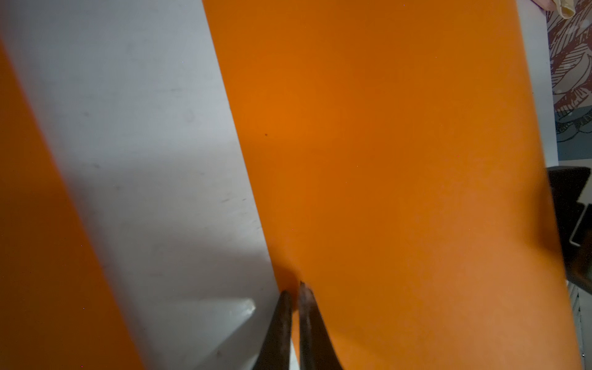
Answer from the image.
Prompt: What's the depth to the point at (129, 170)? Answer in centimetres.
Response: 7.0 cm.

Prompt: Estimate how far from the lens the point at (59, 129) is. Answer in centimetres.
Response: 6.2 cm.

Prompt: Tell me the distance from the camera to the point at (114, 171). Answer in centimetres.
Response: 6.8 cm.

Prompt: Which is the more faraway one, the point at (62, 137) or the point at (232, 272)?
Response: The point at (232, 272).

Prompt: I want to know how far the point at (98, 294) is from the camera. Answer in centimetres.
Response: 6.6 cm.

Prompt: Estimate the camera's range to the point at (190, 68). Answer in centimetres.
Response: 7.9 cm.

